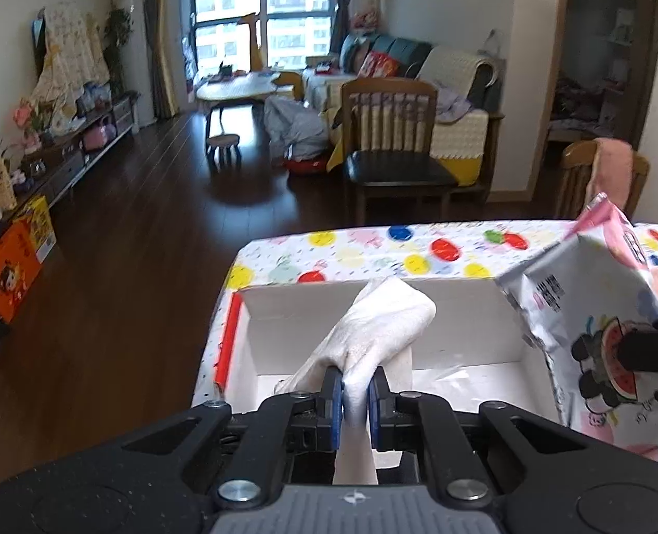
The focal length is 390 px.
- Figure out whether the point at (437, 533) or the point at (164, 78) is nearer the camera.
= point at (437, 533)
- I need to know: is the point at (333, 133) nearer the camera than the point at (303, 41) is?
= yes
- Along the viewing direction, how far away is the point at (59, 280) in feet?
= 5.6
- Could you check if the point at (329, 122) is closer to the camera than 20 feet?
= yes
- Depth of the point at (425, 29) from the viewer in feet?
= 8.7
